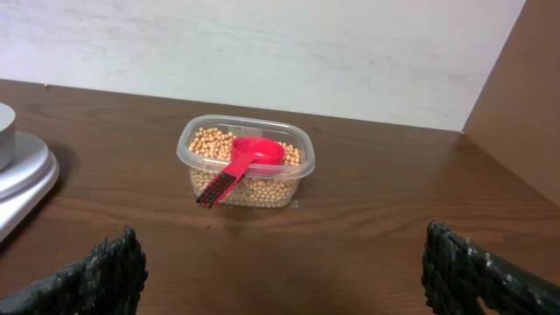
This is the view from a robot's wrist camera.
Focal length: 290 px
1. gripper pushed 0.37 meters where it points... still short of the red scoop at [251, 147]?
no
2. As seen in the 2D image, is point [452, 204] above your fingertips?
yes
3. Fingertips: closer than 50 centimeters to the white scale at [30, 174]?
yes
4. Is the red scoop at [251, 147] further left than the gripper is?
yes
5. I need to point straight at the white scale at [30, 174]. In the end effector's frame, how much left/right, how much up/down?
0.255 meters to the left and 0.066 meters down
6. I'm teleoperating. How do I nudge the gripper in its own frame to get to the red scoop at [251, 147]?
0.034 meters to the left, 0.068 meters down and 0.260 meters forward
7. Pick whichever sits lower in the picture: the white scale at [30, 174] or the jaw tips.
the jaw tips
